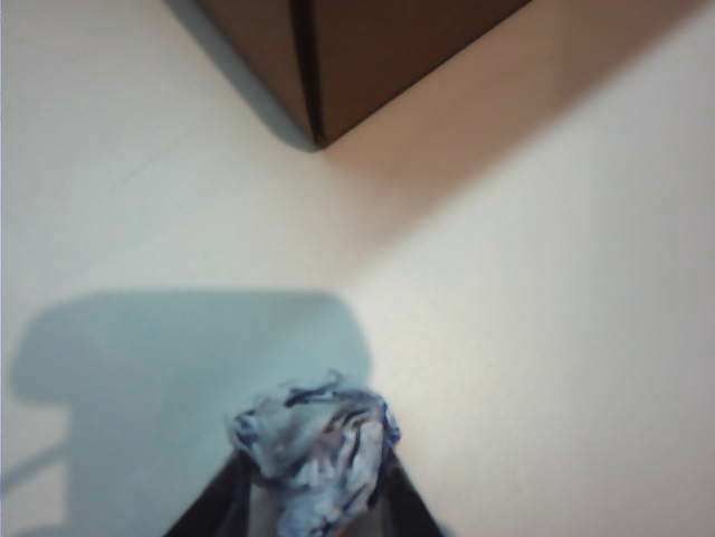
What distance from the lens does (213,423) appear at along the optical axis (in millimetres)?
122

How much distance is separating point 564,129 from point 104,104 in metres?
0.126

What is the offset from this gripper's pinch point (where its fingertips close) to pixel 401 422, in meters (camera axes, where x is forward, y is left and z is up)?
(0.029, -0.018, 0.001)

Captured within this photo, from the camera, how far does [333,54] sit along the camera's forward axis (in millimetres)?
101

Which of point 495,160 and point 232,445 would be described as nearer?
point 232,445

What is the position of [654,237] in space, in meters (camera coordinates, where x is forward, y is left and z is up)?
(0.136, -0.077, 0.009)

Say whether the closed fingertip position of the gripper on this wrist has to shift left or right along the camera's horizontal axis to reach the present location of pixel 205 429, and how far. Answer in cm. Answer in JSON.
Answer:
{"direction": "left", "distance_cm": 3.0}

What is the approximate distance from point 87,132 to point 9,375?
65 mm

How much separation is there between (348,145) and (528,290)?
62 mm

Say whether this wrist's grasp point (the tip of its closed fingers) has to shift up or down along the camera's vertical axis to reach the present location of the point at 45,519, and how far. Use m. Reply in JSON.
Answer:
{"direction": "down", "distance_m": 0.020}

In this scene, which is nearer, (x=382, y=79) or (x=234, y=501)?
(x=234, y=501)

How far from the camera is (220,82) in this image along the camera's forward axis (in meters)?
0.141

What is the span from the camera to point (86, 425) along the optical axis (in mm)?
121

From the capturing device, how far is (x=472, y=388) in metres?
0.126

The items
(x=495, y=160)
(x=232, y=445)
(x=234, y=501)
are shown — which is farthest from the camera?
(x=495, y=160)

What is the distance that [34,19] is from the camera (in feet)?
0.468

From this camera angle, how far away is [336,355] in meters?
0.127

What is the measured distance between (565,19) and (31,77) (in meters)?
0.152

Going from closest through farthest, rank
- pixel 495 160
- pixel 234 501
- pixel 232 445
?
pixel 234 501, pixel 232 445, pixel 495 160

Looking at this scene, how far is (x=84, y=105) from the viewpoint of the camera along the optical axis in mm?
138

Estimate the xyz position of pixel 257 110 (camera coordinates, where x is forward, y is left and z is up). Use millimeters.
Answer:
(139, 30, 44)

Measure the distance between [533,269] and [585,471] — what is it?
0.167 feet

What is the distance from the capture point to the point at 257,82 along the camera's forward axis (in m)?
0.141

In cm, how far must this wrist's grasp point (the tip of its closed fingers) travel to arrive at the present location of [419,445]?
3.6

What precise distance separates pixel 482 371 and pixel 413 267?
3.1cm

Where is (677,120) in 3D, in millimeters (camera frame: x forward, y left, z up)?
(144, -88, 42)
